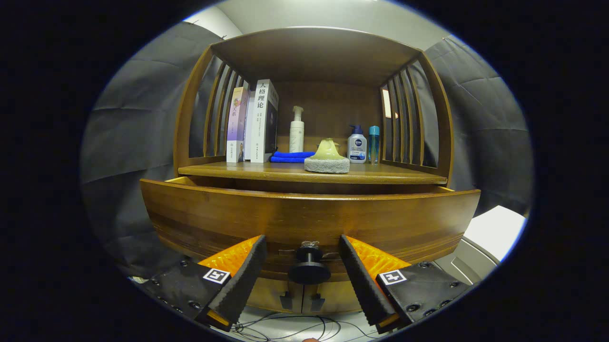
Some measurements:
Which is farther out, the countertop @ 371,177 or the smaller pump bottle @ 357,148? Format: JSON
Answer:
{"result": "smaller pump bottle"}
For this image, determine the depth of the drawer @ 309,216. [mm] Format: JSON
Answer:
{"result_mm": 138}
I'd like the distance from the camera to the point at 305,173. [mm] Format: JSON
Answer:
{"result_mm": 232}
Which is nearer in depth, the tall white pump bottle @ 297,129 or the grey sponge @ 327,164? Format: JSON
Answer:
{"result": "grey sponge"}
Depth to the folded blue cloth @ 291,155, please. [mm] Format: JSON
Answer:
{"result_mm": 407}
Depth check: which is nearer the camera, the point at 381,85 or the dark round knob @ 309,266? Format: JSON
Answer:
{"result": "dark round knob @ 309,266"}
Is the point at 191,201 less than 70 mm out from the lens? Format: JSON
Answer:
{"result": false}
